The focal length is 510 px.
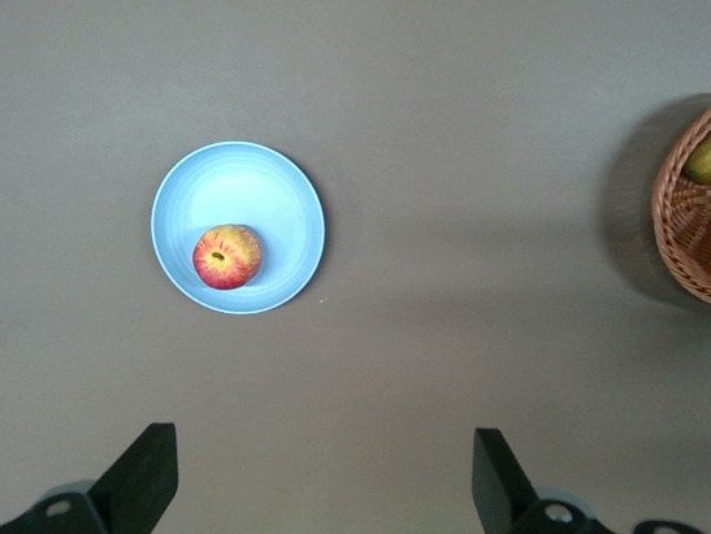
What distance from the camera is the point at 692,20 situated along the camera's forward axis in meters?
0.550

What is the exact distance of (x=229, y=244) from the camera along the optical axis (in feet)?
1.768

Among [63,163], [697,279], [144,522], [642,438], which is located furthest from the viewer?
[642,438]

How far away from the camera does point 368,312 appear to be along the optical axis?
617mm

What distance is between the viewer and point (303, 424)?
64.5cm

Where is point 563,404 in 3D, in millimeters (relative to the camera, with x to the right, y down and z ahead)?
(263, 174, 634)

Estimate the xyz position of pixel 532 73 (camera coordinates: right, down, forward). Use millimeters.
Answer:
(199, -218, 562)

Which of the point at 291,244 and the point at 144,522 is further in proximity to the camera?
the point at 291,244

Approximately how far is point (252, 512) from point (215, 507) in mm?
51

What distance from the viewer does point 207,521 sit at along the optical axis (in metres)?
0.675

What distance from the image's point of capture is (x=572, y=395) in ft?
2.071

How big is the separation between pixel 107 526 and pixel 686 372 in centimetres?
70.0

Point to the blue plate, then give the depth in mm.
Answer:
[263,204], 588 mm

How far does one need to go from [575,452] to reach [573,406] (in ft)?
0.215

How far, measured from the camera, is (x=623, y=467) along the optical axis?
0.647 m

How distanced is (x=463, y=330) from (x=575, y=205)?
198 mm

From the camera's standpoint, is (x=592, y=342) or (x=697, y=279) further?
(x=592, y=342)

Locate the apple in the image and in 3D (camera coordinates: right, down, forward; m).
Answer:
(229, 256), at (-0.135, -0.011, 0.541)

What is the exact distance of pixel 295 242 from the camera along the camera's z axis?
1.944 feet
